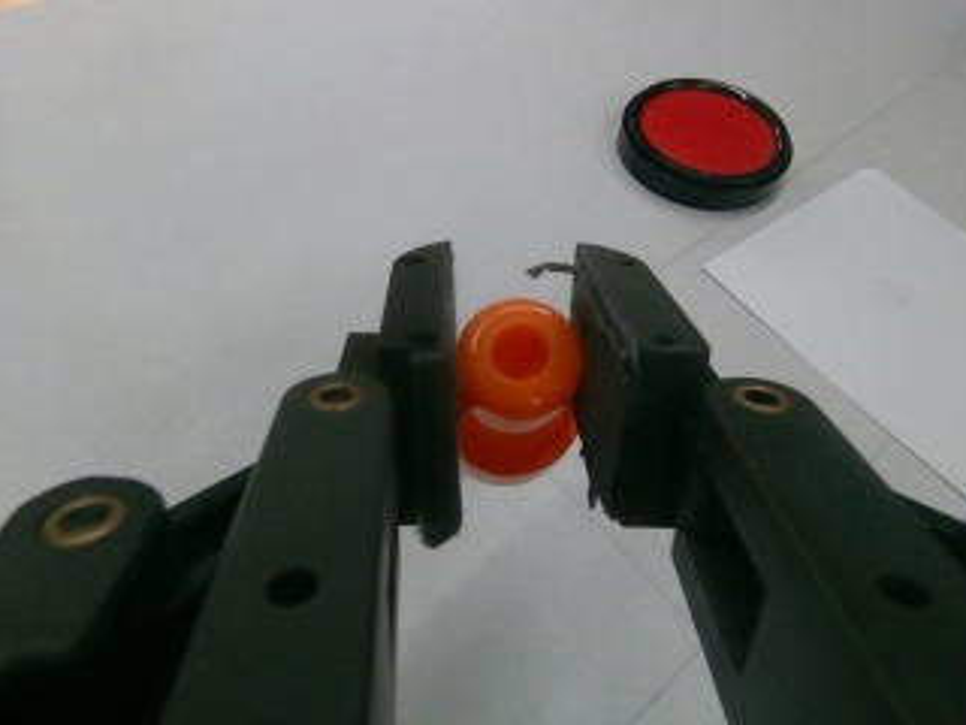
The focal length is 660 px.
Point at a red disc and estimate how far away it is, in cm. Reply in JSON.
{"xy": [704, 128], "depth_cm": 26.4}
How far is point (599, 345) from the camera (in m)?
0.10
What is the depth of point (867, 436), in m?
0.20
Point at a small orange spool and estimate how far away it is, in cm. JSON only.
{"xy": [517, 354], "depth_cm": 10.6}
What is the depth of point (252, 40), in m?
0.30
